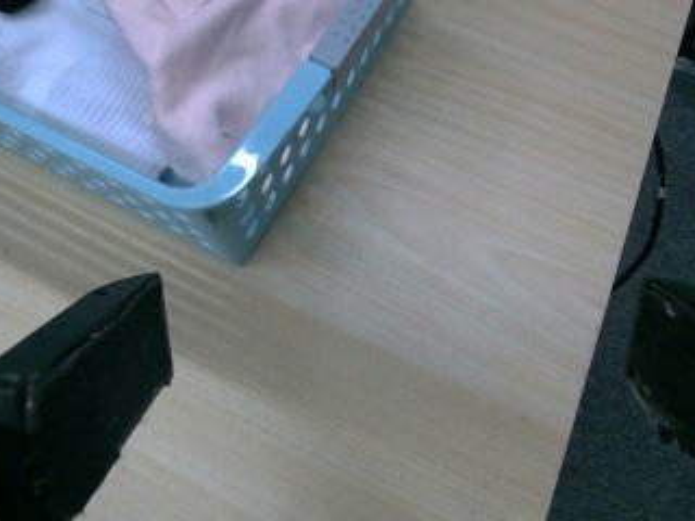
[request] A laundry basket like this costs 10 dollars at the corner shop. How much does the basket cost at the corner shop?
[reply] 10 dollars
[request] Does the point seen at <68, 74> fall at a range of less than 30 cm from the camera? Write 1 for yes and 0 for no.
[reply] 1
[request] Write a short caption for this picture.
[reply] A plastic basket of folded fabric sits on a wooden tabletop, seen between two dark gripper fingers.
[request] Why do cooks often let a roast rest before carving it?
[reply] Resting helps the meat hold on to its juices when it is cut.
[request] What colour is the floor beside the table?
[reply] The floor is a dark blue-grey.
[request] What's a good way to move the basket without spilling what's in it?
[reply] Grip the rim and keep it level
